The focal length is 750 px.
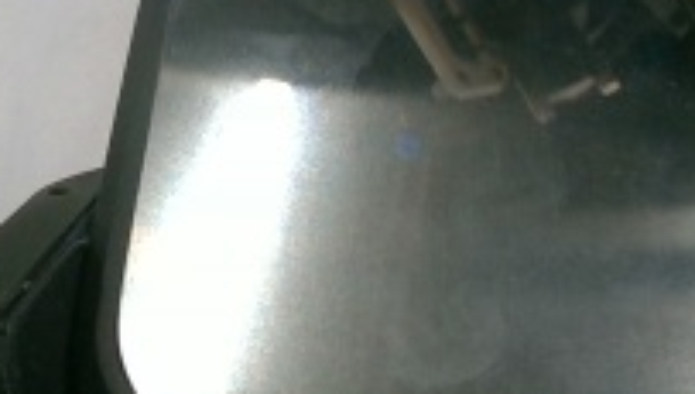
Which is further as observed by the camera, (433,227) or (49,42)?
(49,42)

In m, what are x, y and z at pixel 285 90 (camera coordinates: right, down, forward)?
(-0.007, -0.012, 0.086)

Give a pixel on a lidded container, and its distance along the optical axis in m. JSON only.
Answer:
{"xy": [433, 220], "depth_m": 0.081}

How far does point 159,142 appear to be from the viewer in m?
0.083

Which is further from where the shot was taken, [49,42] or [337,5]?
[49,42]

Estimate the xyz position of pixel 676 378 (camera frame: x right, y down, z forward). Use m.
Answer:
(0.033, 0.018, 0.075)

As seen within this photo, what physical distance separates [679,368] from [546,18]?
0.044m

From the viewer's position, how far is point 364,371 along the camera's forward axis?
0.242 feet

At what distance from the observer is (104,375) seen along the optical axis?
0.241 feet

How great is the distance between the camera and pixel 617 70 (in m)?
0.089

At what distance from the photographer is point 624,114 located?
0.087 metres

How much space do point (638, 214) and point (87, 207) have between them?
0.205ft

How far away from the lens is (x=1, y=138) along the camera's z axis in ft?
0.597

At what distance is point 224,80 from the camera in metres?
0.086

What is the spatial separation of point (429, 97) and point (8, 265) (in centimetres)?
4.9

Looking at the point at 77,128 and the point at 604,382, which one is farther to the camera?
the point at 77,128

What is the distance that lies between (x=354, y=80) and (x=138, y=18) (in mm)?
27

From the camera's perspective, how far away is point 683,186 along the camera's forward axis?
0.084 m
